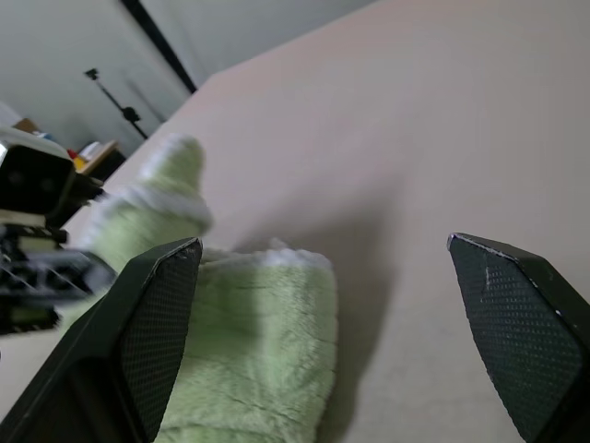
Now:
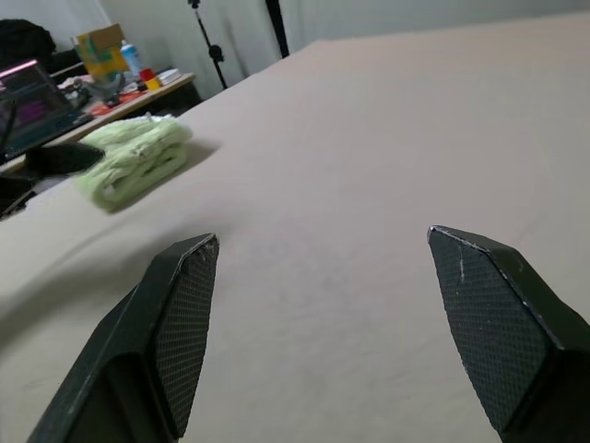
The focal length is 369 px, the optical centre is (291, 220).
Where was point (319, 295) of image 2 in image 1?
hidden
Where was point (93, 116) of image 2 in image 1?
hidden
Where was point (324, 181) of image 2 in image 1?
[238, 197]
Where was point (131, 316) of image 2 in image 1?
on the gripper
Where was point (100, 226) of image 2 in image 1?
hidden
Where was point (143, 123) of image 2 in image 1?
hidden
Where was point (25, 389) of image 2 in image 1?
out of view
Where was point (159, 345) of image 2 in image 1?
on the gripper
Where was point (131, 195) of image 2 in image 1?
hidden
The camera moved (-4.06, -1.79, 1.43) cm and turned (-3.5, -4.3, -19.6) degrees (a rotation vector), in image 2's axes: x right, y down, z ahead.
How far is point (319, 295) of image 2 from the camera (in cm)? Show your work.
Match in image 1: hidden, so can't triangulate
Depth ≈ 22.9 cm
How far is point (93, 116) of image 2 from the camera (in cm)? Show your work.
Match in image 1: hidden, so can't triangulate
Depth ≈ 120.0 cm
